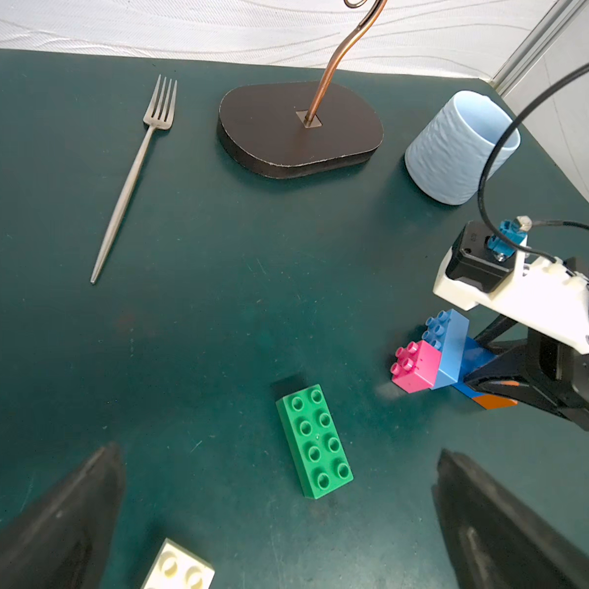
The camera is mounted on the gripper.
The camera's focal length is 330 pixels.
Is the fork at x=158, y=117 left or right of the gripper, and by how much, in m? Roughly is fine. left 0.12 m
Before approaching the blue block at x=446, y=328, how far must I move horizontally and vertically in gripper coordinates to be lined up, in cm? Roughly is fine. right 14 cm; down 7 cm
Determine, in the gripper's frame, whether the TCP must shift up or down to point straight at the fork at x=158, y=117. up
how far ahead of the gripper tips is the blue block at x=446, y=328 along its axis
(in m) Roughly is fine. 0.18 m
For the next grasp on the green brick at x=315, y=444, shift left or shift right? right
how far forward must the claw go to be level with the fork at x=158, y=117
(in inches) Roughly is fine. 12 in
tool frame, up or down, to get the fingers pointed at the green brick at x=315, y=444 down
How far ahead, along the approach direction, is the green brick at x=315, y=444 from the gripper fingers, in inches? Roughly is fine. 4 in
